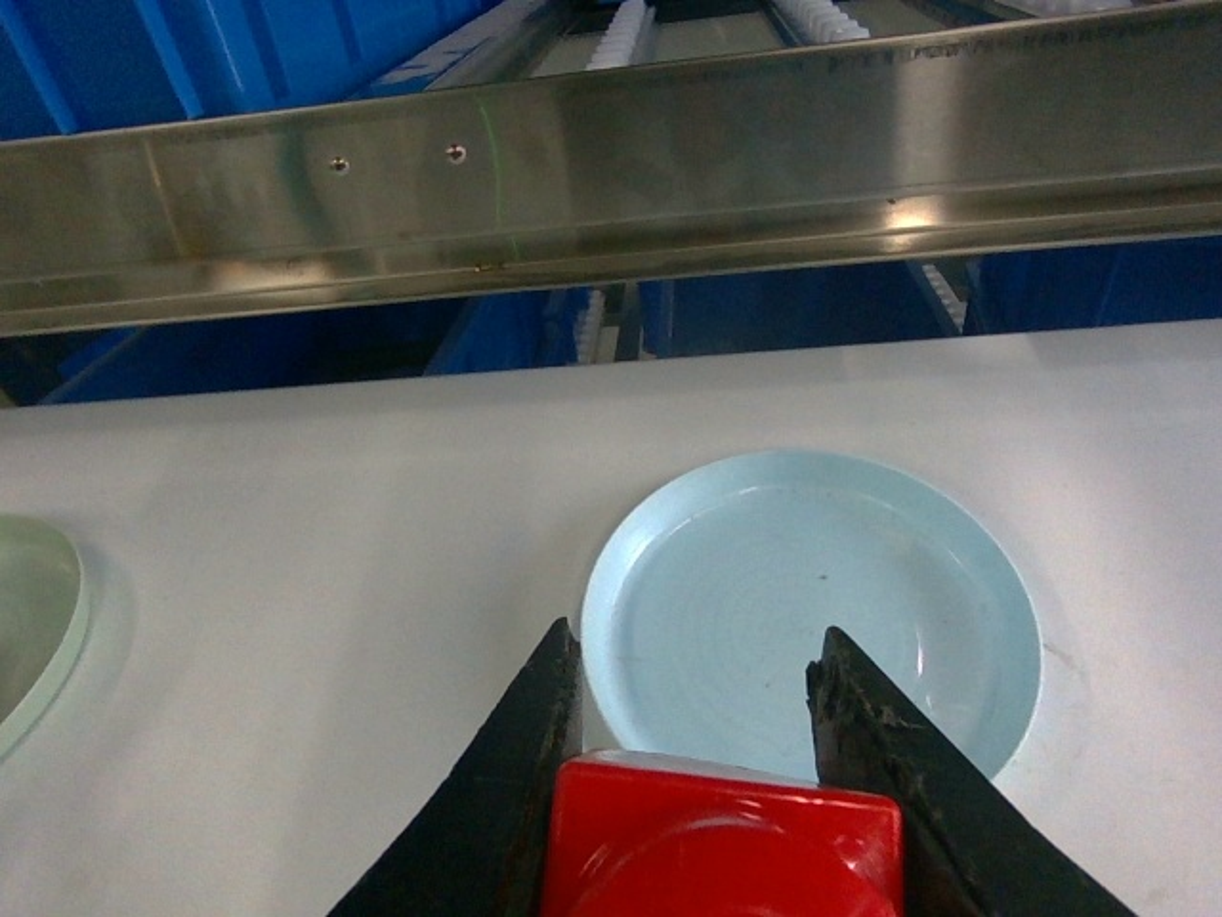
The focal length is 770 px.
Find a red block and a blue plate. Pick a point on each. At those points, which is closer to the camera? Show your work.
Red block: pixel (724, 841), depth ≈ 6.5 cm
Blue plate: pixel (812, 612), depth ≈ 33.5 cm
Compare the depths: 6.5 < 33.5
Answer: red block
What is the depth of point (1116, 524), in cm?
35.2
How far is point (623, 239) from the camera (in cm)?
38.1
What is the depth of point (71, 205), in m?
0.374
